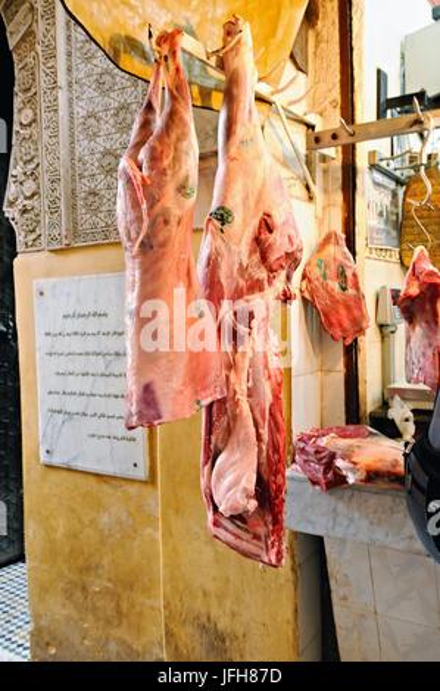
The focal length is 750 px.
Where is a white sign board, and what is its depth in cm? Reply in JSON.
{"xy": [84, 377], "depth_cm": 234.5}
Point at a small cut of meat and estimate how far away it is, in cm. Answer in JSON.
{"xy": [336, 288], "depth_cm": 199.3}
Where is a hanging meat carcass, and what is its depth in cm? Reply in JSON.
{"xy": [247, 290], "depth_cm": 152.8}
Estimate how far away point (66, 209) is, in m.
2.320
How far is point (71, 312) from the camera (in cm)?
235.3
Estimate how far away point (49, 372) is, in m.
2.435
